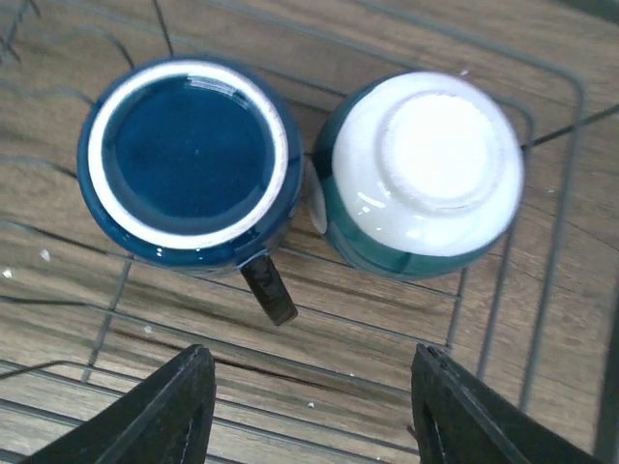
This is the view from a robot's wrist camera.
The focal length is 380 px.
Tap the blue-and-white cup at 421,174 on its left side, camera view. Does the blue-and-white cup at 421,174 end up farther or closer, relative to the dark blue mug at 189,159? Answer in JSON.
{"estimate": "farther"}

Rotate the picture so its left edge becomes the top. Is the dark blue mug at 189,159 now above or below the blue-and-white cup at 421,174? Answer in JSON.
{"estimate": "above"}

